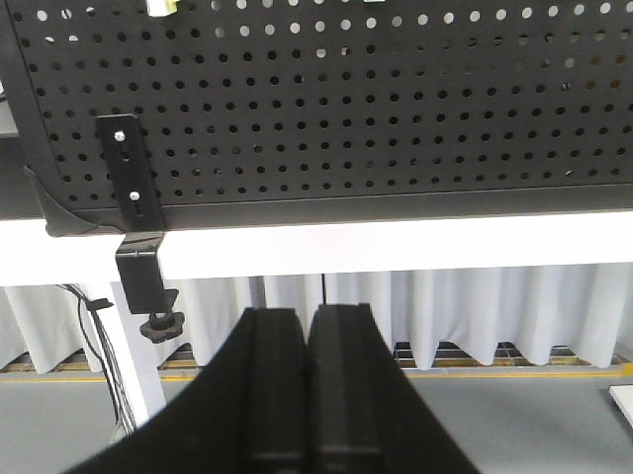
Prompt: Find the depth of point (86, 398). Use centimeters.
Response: Approximately 135 centimeters.

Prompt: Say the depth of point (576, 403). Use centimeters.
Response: Approximately 125 centimeters.

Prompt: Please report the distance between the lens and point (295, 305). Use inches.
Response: Approximately 49 inches.

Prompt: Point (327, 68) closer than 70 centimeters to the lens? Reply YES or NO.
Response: YES.

